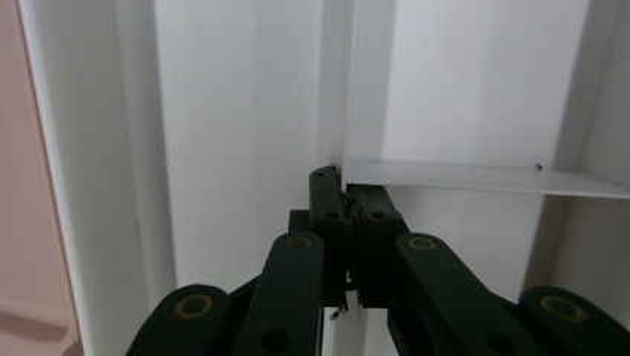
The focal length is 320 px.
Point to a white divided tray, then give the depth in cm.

(238, 111), 17.0 cm

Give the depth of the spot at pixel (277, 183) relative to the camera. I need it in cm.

~17.7 cm

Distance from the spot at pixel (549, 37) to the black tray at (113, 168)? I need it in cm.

not in view

